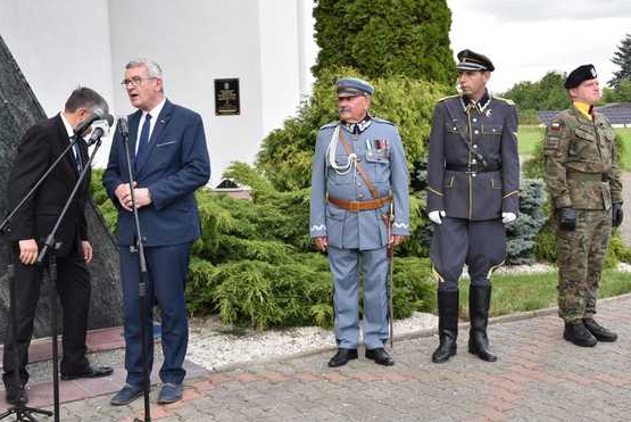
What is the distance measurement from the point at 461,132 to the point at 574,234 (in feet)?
4.01

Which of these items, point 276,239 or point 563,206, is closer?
point 563,206

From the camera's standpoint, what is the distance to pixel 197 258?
665 cm

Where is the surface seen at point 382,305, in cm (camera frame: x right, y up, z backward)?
(47, -66, -547)

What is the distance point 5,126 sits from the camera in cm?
514

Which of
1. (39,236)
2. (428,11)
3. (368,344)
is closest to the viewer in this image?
(39,236)

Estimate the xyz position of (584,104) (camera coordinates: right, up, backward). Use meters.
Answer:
(2.00, 0.79, -5.88)

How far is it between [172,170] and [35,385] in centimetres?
166

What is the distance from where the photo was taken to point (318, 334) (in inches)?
242

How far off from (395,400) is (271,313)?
170 centimetres

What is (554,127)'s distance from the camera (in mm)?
5846

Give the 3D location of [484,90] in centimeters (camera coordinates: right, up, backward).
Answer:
(117, 83, -550)

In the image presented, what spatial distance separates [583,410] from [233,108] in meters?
8.21

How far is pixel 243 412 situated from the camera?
451 centimetres

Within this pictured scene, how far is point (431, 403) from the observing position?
464 centimetres

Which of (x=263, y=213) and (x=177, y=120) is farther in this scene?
(x=263, y=213)

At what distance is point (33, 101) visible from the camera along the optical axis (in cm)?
528

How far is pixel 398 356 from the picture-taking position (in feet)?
18.4

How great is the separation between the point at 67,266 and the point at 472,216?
2.69 metres

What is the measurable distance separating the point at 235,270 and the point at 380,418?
2.31 metres

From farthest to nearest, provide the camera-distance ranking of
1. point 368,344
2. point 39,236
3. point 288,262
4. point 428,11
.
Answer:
point 428,11
point 288,262
point 368,344
point 39,236

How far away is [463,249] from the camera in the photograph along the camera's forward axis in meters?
5.50

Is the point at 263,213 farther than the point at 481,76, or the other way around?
the point at 263,213
